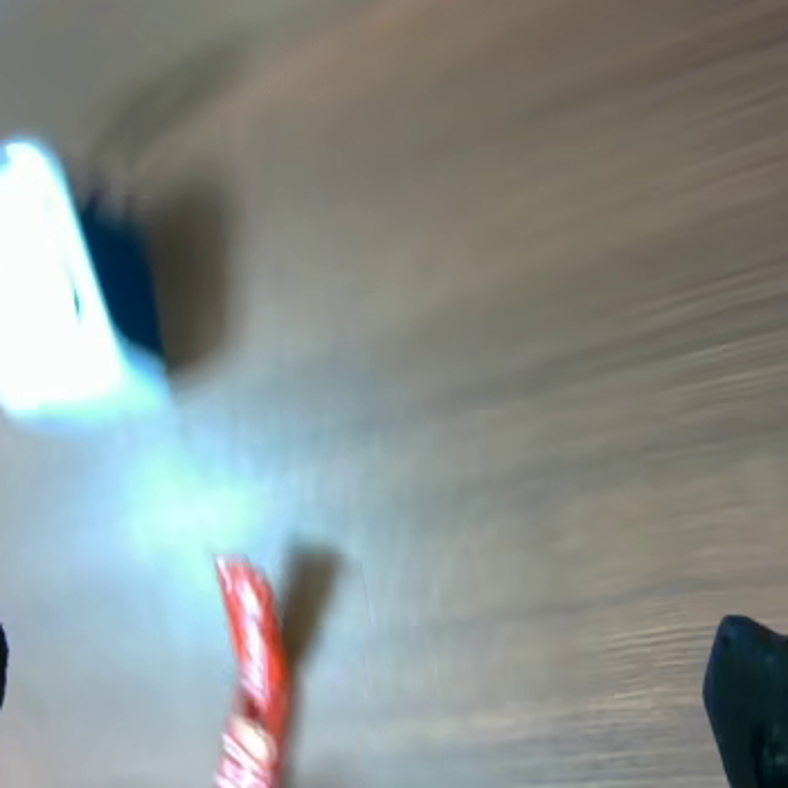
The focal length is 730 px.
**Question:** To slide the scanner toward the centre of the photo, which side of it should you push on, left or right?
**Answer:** left

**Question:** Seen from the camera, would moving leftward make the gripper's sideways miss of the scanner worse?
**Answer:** no

